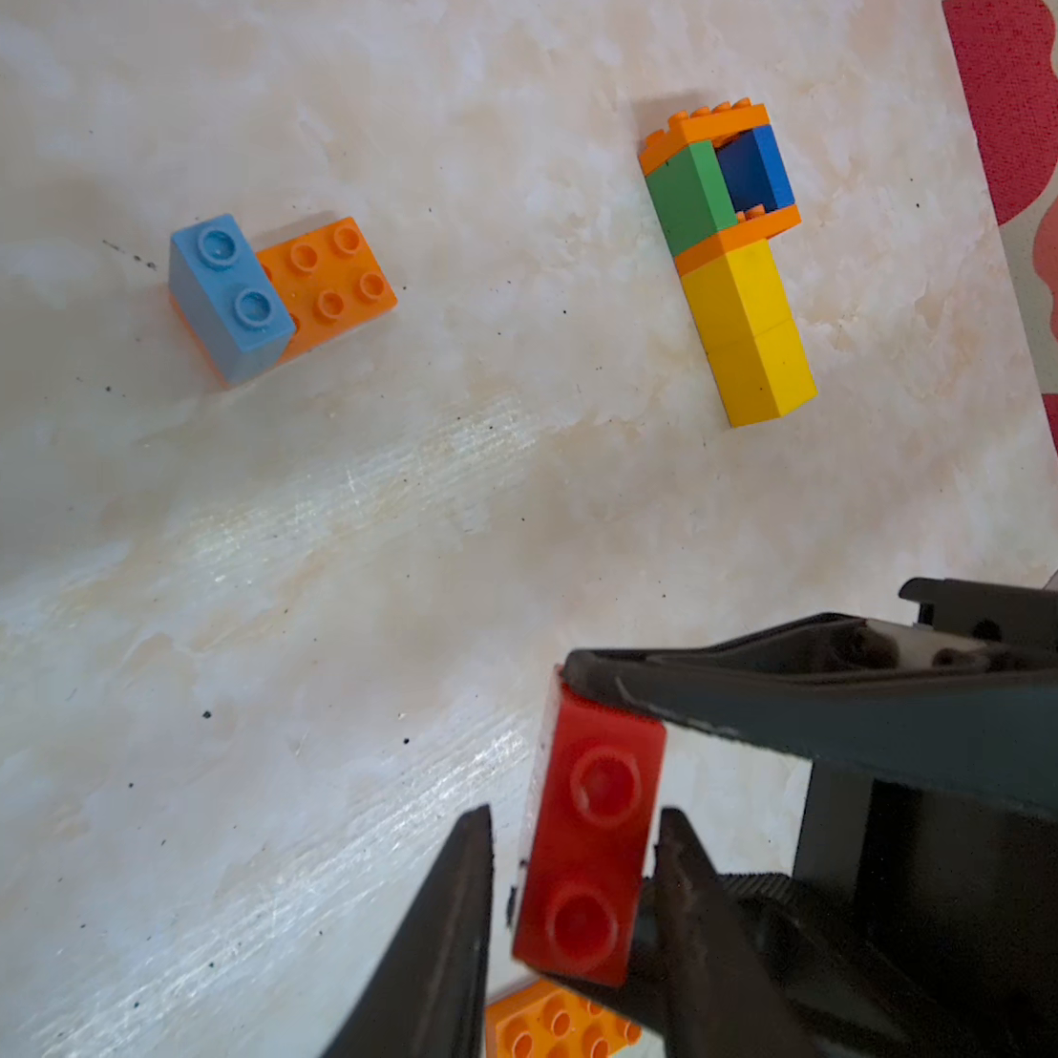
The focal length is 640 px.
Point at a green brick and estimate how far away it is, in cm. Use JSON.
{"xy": [691, 197], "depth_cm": 29.9}
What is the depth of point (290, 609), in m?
0.21
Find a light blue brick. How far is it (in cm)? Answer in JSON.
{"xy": [230, 296], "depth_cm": 16.6}
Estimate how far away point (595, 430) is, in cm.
28.5
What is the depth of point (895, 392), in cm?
41.8
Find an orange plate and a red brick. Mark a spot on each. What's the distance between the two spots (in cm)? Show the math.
Orange plate: pixel (329, 282), depth ≈ 21.7 cm
Red brick: pixel (592, 856), depth ≈ 8.4 cm
Difference in the image plane ≈ 13.7 cm
Depth difference = 21.7 - 8.4 = 13.3 cm
Total distance = √(difference in the image plane² + depth difference²) = √(13.7² + 13.3²) = 19.1 cm
